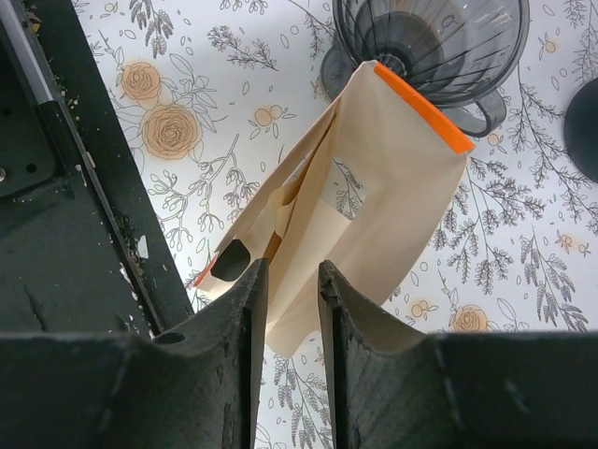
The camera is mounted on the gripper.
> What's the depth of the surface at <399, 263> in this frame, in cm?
14.0 cm or so.
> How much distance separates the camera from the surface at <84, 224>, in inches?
I'd estimate 9.5 in.
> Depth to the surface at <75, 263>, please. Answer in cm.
Around 24.0 cm.
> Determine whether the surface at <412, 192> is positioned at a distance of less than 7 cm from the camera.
No.
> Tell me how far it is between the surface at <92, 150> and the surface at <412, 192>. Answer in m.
They're about 0.222 m apart.
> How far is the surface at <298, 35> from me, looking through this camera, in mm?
265 mm.
